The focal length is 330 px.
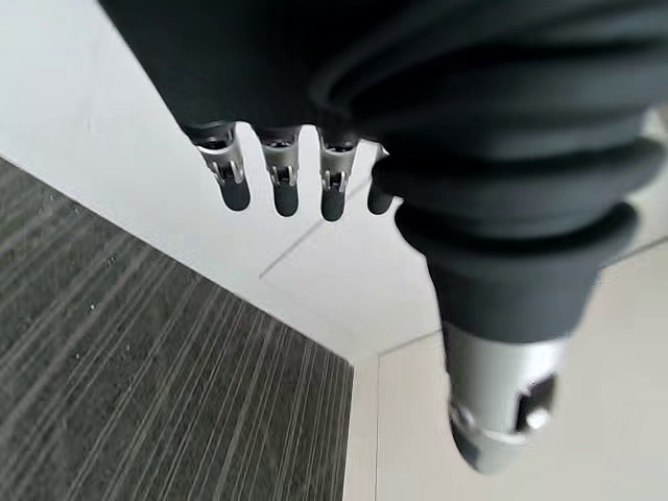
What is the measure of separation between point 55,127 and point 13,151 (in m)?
0.129

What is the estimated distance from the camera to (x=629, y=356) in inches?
16.48

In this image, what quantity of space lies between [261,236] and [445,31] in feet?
1.952

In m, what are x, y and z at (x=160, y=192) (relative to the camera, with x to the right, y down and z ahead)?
(-0.316, -0.140, 0.579)

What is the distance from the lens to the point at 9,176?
554mm

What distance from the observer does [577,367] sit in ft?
1.511

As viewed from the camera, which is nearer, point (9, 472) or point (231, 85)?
point (231, 85)

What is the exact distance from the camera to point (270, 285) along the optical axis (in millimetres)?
709

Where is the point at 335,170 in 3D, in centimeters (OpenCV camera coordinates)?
(-0.1, -4.8, 15.3)

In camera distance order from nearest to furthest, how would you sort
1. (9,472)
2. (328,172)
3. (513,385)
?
1. (513,385)
2. (328,172)
3. (9,472)

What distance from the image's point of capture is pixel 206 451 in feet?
1.784

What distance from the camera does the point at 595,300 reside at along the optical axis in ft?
1.617

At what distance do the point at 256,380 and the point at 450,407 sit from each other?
646mm

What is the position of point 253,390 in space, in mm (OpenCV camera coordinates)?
(-169, 241, 650)

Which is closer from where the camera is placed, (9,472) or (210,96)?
(210,96)

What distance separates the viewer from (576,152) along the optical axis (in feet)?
0.136

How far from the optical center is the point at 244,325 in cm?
71.3

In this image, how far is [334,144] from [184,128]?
5.6 cm

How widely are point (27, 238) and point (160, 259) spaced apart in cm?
20.0

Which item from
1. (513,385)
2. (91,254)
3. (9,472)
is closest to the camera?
(513,385)

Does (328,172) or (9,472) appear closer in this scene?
(328,172)

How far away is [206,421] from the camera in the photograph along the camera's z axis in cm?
56.8

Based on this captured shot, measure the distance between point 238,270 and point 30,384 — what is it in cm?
36.0
